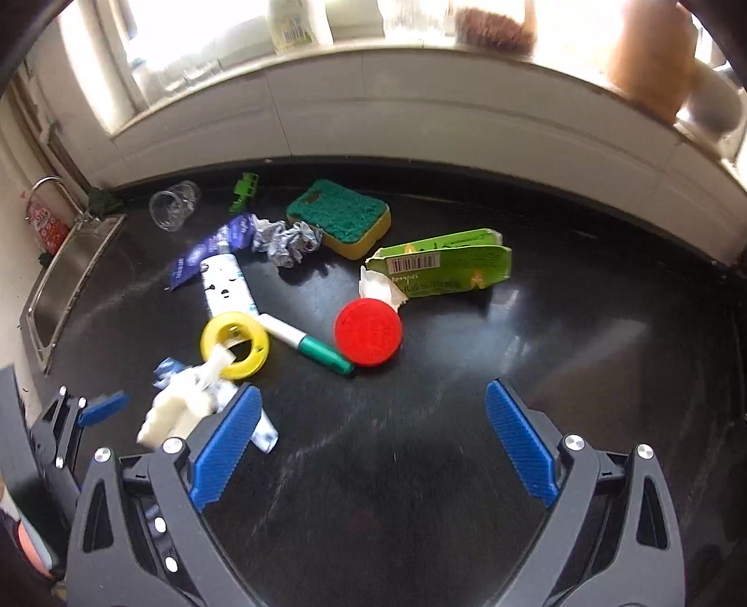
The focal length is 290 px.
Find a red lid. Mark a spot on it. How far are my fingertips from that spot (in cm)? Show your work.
Where the fingertips would meet: at (377, 386), depth ≈ 12.9 cm
Red lid: at (367, 327), depth ≈ 20.6 cm
Ahead = object depth - fingertip depth = 20.6 - 12.9 = 7.7 cm
Right of the fingertips ≈ -0.7 cm
Down from the fingertips ≈ -2.2 cm
Straight-line distance = sqrt(ahead^2 + right^2 + down^2) = sqrt(7.7^2 + (-0.7)^2 + (-2.2)^2) = 8.0 cm
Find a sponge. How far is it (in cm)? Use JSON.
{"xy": [351, 220], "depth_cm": 25.9}
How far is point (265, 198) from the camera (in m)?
0.347
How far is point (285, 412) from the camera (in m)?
0.208
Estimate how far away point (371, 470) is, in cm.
18.0
